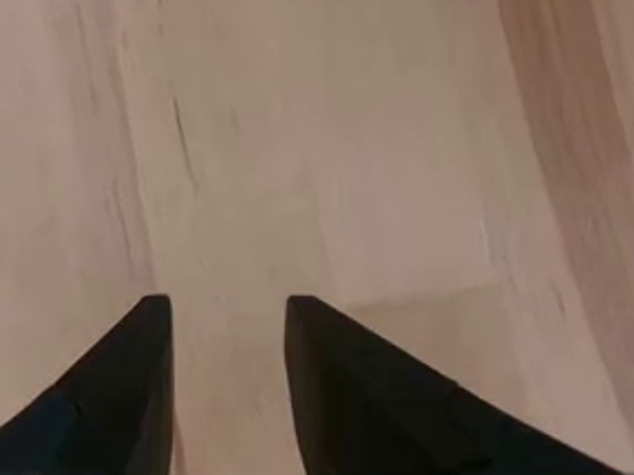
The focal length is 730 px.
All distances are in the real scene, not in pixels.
distance from the spot at pixel (243, 375) to the spot at pixel (157, 429) is roughly 4.5 in
The scene depth at the spot at pixel (267, 254) is 7.8 in.
Of the two, the spot at pixel (182, 429) and the spot at pixel (552, 218), the one nearest the camera is the spot at pixel (182, 429).
The distance separating the spot at pixel (489, 104) and the spot at pixel (552, 218) is roughly 1.4 in.
The segment joining the spot at pixel (267, 254) and the spot at pixel (388, 395) has a length of 4.8 in.
From the lens, the spot at pixel (157, 429) is about 3.1 in away.
